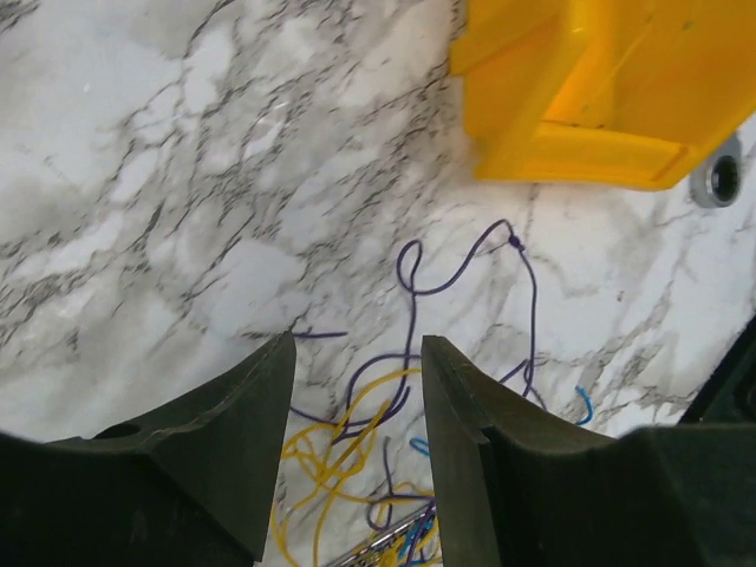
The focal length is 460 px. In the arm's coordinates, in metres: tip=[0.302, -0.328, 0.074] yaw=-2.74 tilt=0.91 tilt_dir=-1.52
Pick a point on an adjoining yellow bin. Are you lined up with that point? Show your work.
Adjoining yellow bin: at (603, 91)
Going straight down, the gripper lands at: (314, 327)
Offset right in the image ≈ 0.157 m
Offset up in the image ≈ 0.121 m
Image right, in the arm's axes = (cos(yaw), sin(yaw)) = (cos(-2.74), sin(-2.74)) = (-0.920, -0.391)
Image up, in the arm's axes = (-sin(yaw), cos(yaw)) = (0.391, -0.920)
Move = offset right × image right + offset up × image up = 0.157 × (-0.920, -0.391) + 0.121 × (0.391, -0.920) = (-0.097, -0.173) m
Goal = tip + move = (0.302, -0.328) + (-0.097, -0.173) = (0.205, -0.501) m
Distance to move = √((-0.097)² + (-0.173)²) = 0.198 m
Lined up (within 0.02 m)? 0.198 ≥ 0.02, so no
